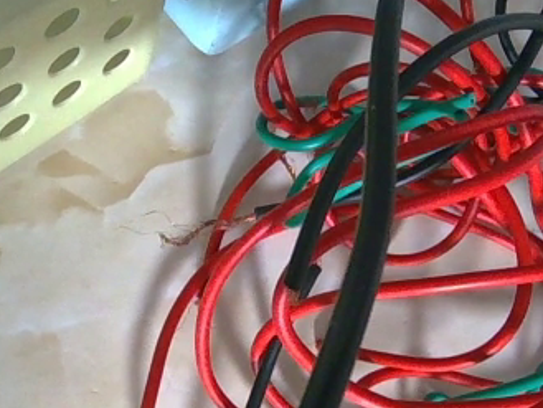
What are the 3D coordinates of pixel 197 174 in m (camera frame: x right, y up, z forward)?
(-0.020, 0.008, 0.179)

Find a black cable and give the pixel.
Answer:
(375, 146)

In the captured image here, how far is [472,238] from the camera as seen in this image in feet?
0.631

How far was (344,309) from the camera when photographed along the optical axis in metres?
0.061

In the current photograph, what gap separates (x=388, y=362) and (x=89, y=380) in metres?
0.072

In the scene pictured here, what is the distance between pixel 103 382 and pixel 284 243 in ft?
0.195

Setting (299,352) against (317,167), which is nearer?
(299,352)

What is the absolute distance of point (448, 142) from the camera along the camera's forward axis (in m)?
0.150

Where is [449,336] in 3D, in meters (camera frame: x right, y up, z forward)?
(0.050, -0.037, 0.181)

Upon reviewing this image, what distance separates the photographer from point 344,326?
6.0 centimetres

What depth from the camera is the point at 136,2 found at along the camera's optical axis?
14.0 cm

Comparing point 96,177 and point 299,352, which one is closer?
point 299,352

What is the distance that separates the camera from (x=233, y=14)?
0.168 metres

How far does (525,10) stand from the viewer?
0.741ft

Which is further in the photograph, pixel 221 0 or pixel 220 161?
pixel 220 161

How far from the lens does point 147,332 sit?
0.163 m

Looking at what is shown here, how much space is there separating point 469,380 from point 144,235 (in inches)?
3.72

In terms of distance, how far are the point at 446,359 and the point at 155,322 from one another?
0.239 feet
